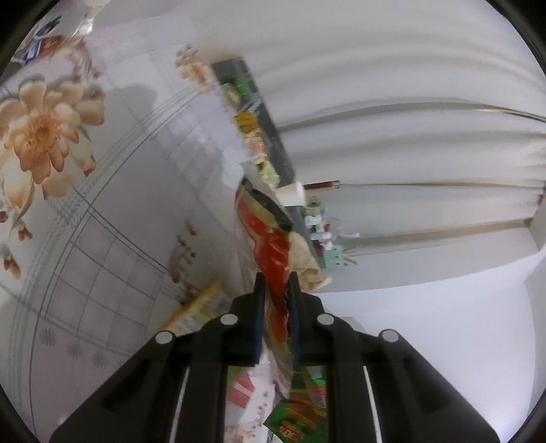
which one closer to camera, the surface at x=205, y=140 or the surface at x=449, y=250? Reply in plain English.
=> Should be the surface at x=205, y=140.
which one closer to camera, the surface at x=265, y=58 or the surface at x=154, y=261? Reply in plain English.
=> Should be the surface at x=154, y=261.
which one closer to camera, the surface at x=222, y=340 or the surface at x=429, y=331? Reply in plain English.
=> Should be the surface at x=222, y=340.
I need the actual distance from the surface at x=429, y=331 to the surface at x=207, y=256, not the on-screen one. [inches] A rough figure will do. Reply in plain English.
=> Somewhere around 77 in.
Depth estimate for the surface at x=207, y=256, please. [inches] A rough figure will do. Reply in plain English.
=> Looks like 11 in.
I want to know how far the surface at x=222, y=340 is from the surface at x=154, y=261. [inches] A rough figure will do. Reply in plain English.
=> Roughly 6 in.
